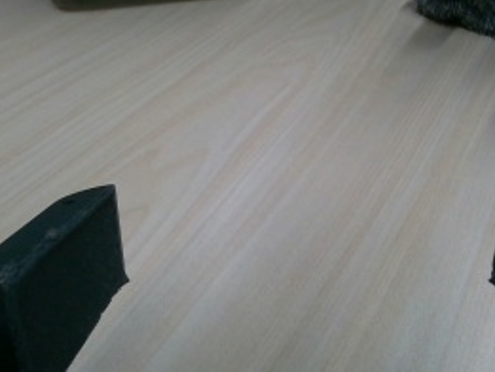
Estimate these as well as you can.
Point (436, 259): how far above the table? It's 0.0 centimeters up.
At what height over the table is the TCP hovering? The tips are 5.5 centimeters up.
